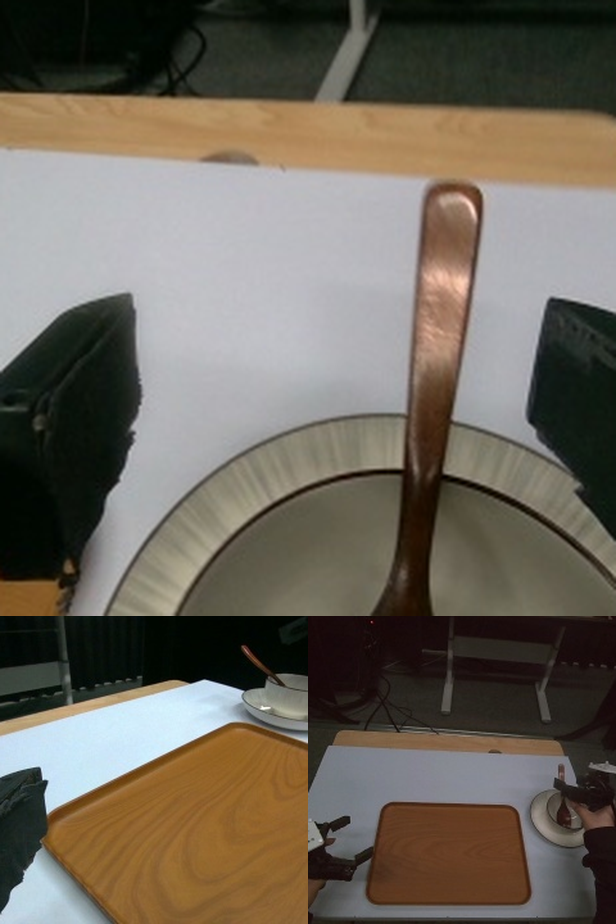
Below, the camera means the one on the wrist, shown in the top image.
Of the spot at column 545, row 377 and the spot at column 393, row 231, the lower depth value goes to the spot at column 545, row 377.
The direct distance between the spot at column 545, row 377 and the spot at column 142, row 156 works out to 37 cm.
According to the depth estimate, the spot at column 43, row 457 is 7 cm from the camera.
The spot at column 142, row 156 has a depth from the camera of 41 cm.
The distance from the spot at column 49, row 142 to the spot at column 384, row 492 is 38 cm.
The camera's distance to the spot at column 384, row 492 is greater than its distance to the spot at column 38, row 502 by 13 cm.
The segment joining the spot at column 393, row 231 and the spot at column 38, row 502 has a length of 27 cm.
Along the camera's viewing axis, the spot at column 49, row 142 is 43 cm out.
